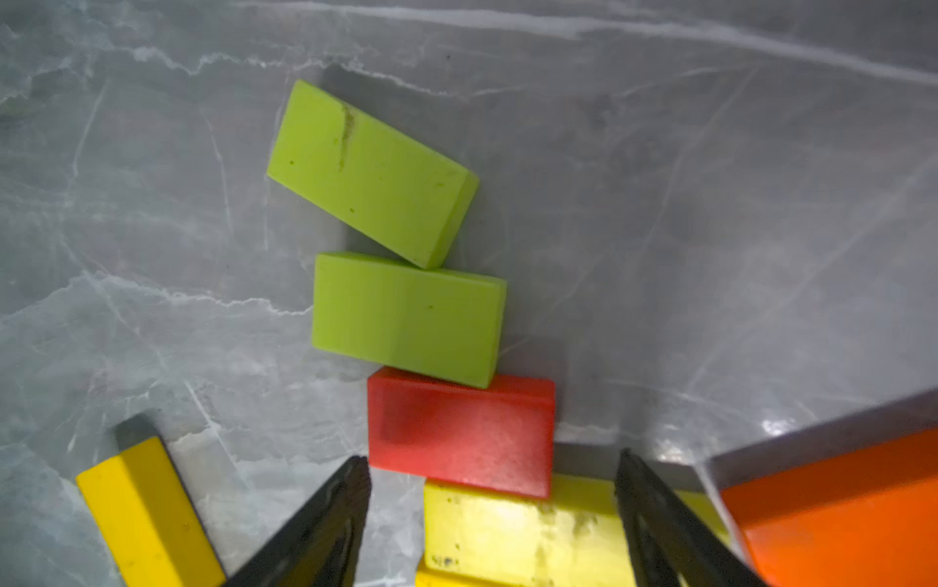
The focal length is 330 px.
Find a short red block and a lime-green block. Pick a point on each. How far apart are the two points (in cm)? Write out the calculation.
Short red block: at (460, 431), depth ≈ 10.2 cm
Lime-green block: at (407, 317), depth ≈ 10.3 cm
Offset in the image plane ≈ 3.7 cm
Depth offset = 10.3 - 10.2 = 0.1 cm
Total distance = √(offset in the image plane² + depth offset²) = √(3.7² + 0.1²) = 3.7 cm
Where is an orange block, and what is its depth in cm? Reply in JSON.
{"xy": [838, 507], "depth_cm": 8.4}
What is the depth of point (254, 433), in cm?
13.6
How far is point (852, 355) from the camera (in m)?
0.091
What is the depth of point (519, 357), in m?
0.111
